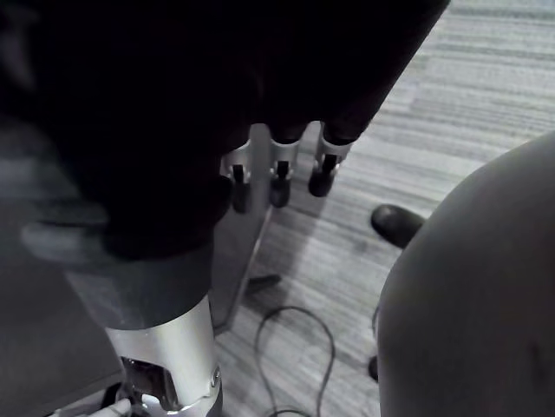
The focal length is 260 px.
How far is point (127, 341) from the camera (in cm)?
10.2
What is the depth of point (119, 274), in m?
0.07
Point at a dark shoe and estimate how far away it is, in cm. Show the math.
Pixel: (395, 223)
Opposite edges: (384, 238), (404, 208)
Size in the image = √((404 − 384)² + (238 − 208)²) = 36 px
True size ≈ 7.3 cm
Depth = focal length × true size ÷ size in the image = 260 × 7.3 ÷ 36 = 52.7 cm
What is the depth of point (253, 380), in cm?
68.2
